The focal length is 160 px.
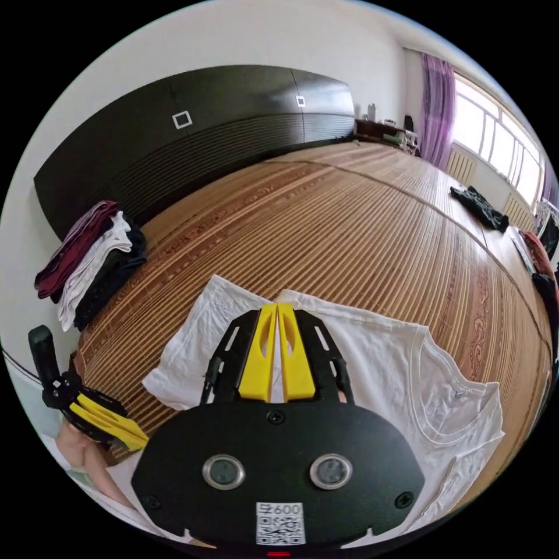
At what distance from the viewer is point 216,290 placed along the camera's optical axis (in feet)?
1.105

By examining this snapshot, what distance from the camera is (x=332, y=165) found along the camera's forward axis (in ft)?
2.094

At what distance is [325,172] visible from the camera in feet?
1.943

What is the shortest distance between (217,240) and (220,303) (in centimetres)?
19.7

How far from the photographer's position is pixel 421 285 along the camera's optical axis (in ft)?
0.950

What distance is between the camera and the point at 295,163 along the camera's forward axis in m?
0.723

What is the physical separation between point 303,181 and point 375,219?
318 mm

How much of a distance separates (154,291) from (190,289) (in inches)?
4.94

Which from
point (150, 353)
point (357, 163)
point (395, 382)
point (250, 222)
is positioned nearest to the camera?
point (395, 382)

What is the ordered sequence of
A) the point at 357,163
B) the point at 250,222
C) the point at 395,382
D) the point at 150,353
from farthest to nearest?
1. the point at 357,163
2. the point at 250,222
3. the point at 150,353
4. the point at 395,382

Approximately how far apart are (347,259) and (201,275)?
346mm

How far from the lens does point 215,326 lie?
29.5 centimetres

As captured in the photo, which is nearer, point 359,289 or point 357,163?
point 359,289

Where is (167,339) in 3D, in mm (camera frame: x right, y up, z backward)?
(-238, -112, -288)

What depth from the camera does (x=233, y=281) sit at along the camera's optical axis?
1.140 ft

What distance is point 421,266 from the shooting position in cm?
31.3

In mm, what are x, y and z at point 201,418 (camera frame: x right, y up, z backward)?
(-27, -45, -41)

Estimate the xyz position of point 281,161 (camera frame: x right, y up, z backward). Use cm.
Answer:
(0.8, 75.8, -82.4)

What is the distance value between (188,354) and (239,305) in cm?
13.8

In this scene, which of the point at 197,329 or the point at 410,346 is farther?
the point at 197,329

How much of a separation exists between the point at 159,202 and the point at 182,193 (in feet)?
0.503

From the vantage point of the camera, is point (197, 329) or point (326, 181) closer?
point (197, 329)

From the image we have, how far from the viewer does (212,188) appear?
28.65 inches
